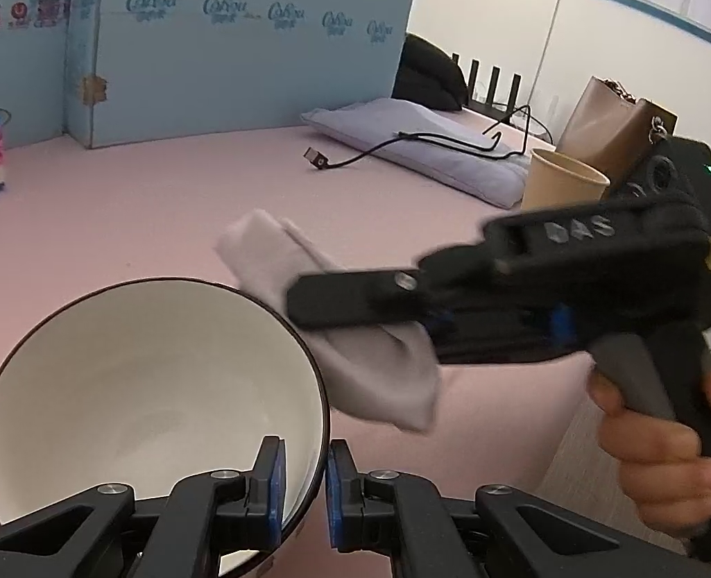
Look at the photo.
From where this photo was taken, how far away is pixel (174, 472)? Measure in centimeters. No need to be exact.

approx. 15 centimeters

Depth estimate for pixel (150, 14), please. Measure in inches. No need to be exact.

approx. 17 inches

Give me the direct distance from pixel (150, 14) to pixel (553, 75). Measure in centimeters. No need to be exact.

approx. 187 centimeters

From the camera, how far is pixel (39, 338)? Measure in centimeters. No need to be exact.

approx. 14 centimeters

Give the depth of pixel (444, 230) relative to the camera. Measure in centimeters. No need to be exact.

approx. 47 centimeters

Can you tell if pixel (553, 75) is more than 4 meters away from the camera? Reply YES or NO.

NO

